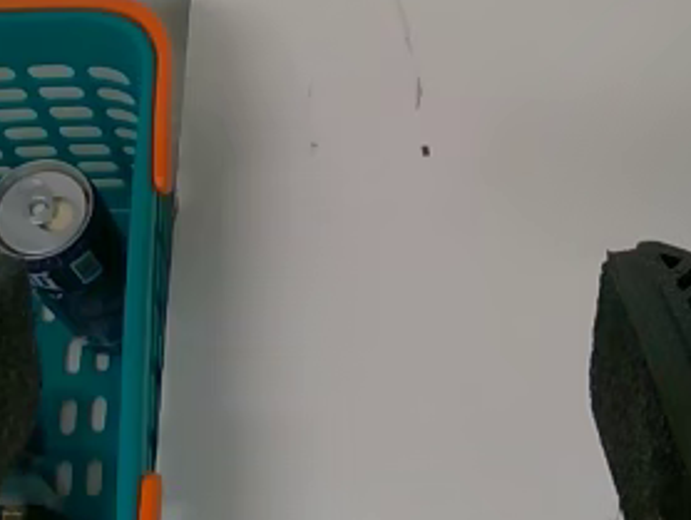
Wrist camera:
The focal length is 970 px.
### Do you think pixel (299, 478) or pixel (78, 299) is closer to the camera? Reply in plain English.
Pixel (299, 478) is nearer the lens.

### Using depth, how far is pixel (299, 478) from pixel (145, 332)? Reply in plain English.
Just about 3.9 inches.

### Judging from the image, how far is pixel (132, 366) from pixel (341, 145)? Reply in plain English.
Around 6.7 inches.

